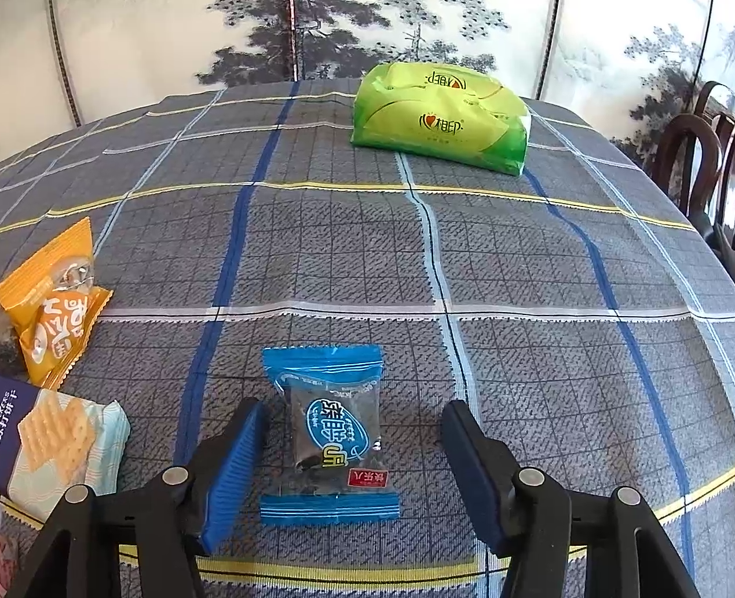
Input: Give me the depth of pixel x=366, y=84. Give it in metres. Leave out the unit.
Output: 0.235
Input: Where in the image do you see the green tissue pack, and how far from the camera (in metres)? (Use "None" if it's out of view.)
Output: x=439, y=118, 0.230 m
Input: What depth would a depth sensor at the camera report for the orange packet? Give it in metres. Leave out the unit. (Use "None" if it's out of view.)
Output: 0.116
